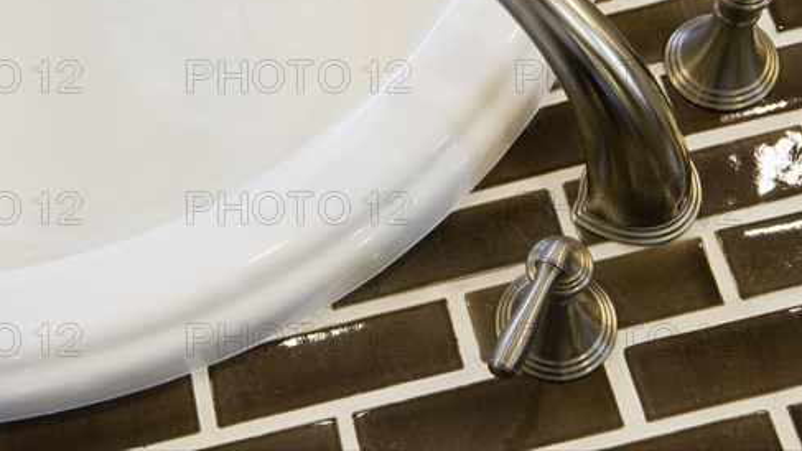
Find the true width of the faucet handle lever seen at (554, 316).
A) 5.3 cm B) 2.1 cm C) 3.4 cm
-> A) 5.3 cm
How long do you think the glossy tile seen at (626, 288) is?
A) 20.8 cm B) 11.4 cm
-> B) 11.4 cm
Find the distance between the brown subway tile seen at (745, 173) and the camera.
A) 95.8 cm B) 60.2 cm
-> A) 95.8 cm
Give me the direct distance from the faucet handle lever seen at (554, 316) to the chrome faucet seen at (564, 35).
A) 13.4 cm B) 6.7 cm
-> A) 13.4 cm
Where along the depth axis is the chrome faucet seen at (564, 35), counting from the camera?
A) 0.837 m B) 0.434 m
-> A) 0.837 m
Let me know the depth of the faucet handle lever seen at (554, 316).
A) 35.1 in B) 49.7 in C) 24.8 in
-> A) 35.1 in
